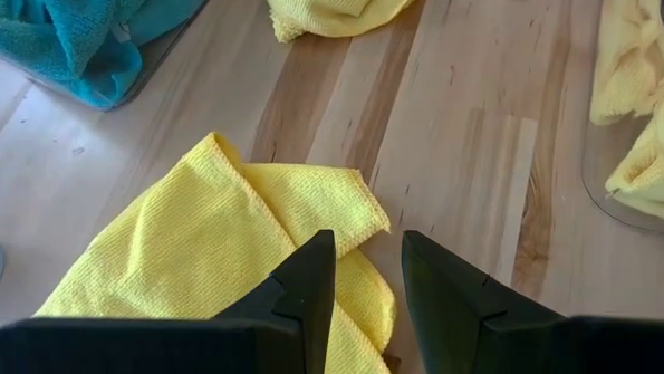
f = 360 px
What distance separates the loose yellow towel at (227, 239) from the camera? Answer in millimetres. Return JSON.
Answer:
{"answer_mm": 198}
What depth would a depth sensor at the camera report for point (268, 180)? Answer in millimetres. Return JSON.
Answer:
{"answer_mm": 205}
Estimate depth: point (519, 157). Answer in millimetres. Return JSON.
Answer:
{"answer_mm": 206}
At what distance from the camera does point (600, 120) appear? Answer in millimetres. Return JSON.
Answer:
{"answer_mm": 197}
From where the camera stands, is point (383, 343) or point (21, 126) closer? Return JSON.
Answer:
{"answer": "point (383, 343)"}
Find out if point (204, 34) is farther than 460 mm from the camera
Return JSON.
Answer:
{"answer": false}
